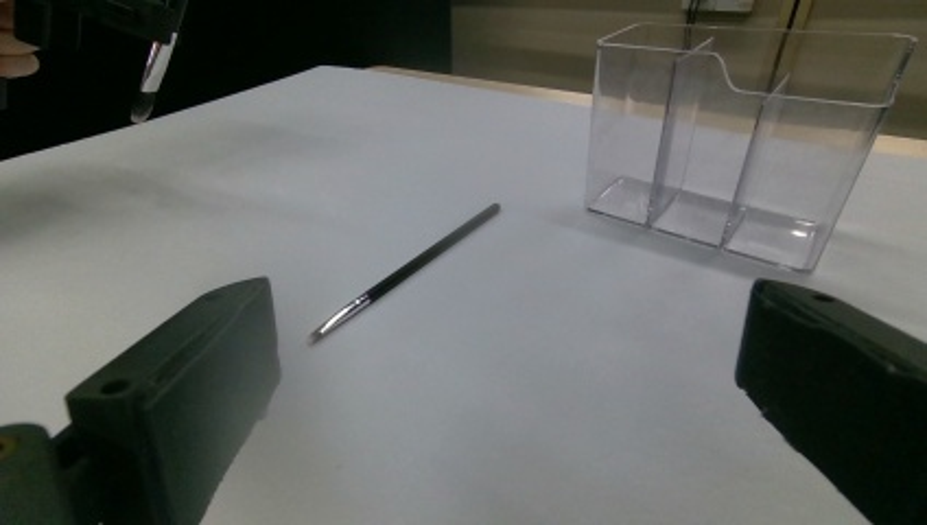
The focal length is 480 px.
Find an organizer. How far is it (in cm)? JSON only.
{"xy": [737, 112], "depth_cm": 22.1}
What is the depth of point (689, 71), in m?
0.225
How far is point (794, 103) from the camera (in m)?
0.205
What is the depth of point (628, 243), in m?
0.271
